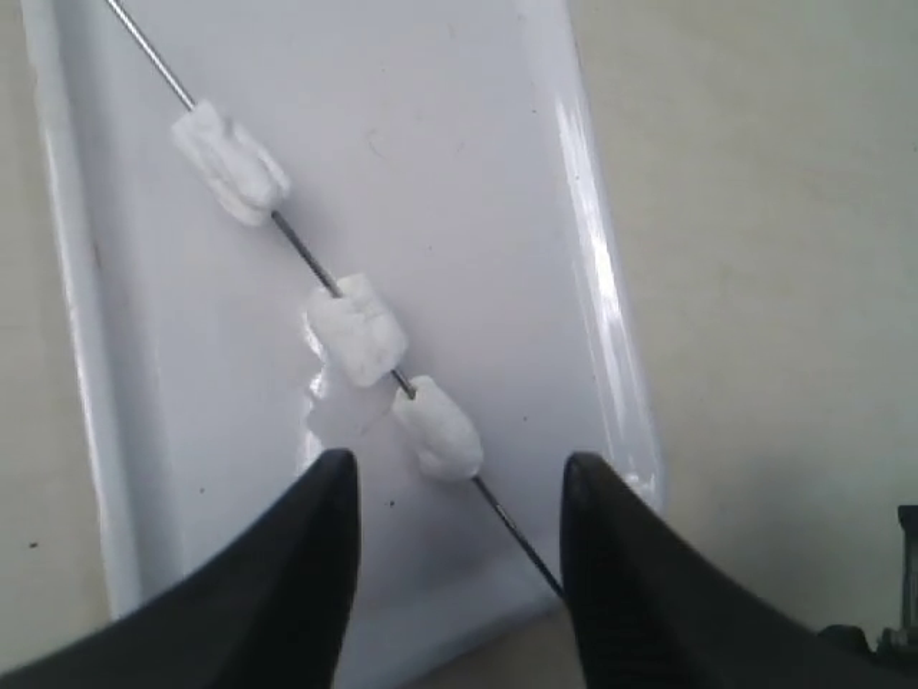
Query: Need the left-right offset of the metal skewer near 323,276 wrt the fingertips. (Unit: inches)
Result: Something like 1.6 in left.
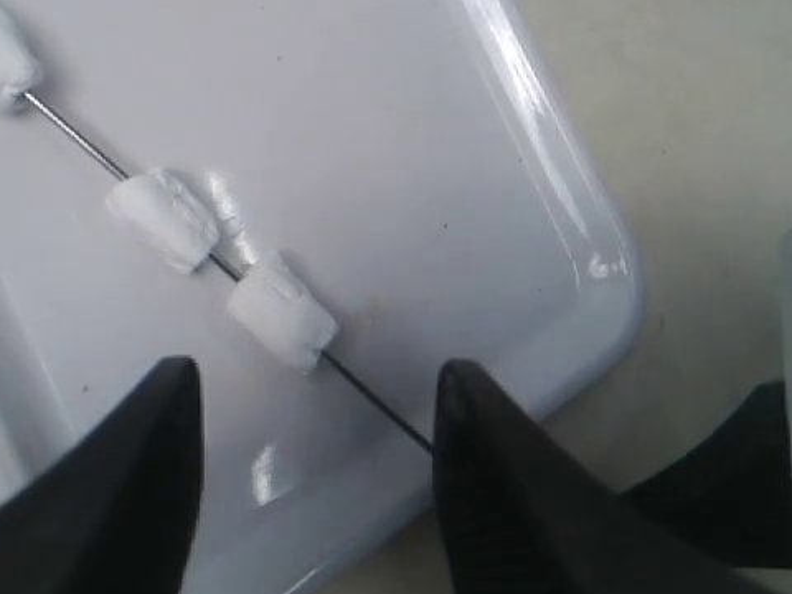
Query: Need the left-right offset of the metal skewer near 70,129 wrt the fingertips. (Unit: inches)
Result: Something like 2.4 in left.
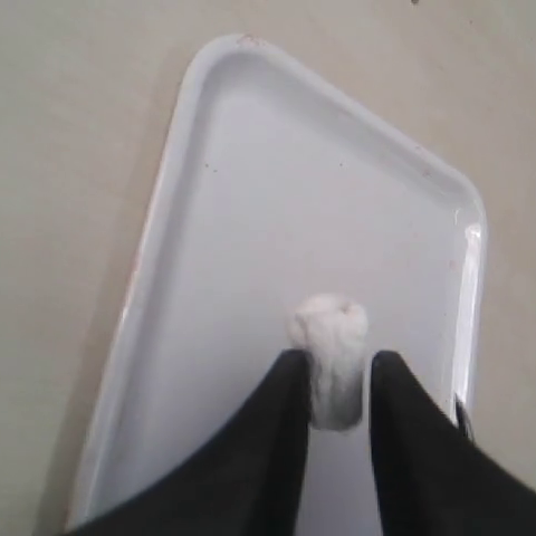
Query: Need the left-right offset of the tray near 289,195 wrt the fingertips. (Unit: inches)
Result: Something like 0.8 in left.
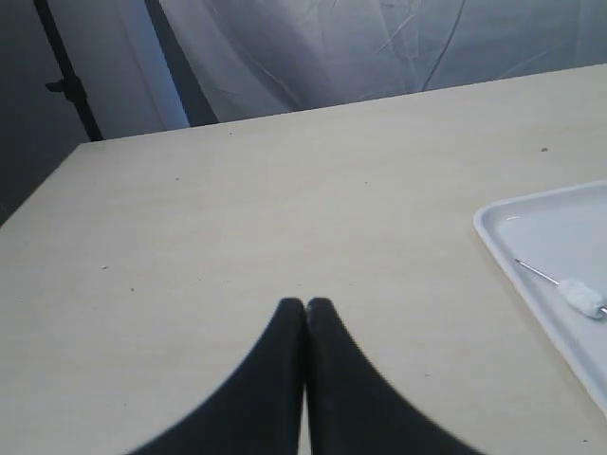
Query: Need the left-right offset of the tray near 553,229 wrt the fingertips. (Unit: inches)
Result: Something like 7.7 in right.
